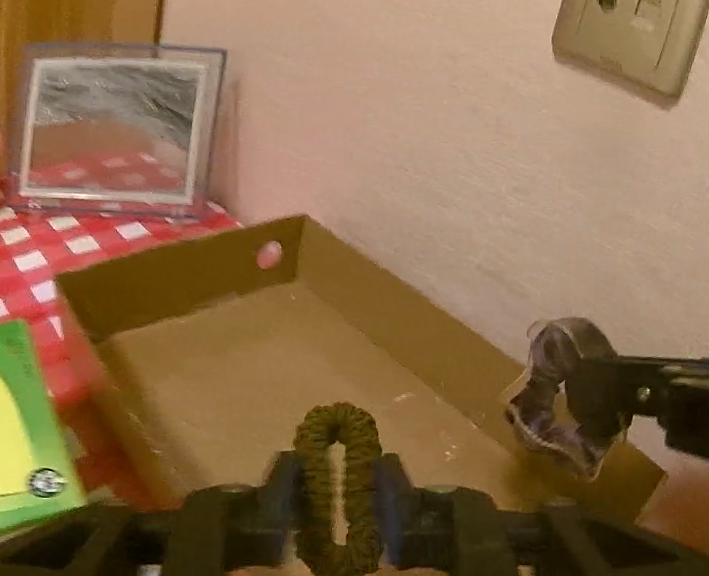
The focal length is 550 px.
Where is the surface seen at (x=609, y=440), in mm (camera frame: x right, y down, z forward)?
(104, 60, 196)

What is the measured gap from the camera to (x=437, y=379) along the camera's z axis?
386 millimetres

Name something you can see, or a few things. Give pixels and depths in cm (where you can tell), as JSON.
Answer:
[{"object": "olive-green hair scrunchie", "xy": [339, 491]}, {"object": "cardboard box", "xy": [414, 317], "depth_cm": 38.9}, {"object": "small framed mirror", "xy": [116, 127]}]

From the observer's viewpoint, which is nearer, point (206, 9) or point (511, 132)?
point (511, 132)

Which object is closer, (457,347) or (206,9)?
(457,347)

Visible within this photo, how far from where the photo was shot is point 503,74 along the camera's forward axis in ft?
1.08

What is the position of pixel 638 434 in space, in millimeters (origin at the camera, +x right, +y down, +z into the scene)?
(187, 92, 313)

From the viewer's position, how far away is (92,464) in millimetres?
277

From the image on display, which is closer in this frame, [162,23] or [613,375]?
[613,375]

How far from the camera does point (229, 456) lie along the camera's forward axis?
0.30 metres

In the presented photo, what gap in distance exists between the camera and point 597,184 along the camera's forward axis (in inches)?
11.97

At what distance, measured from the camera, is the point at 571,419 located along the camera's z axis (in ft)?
0.69

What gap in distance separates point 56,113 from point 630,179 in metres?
0.51

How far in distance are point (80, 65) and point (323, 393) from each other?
0.41 m

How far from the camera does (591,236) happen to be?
0.32 metres

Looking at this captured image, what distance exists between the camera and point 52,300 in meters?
0.40

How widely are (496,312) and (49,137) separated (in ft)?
1.51

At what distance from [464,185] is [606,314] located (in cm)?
13.2
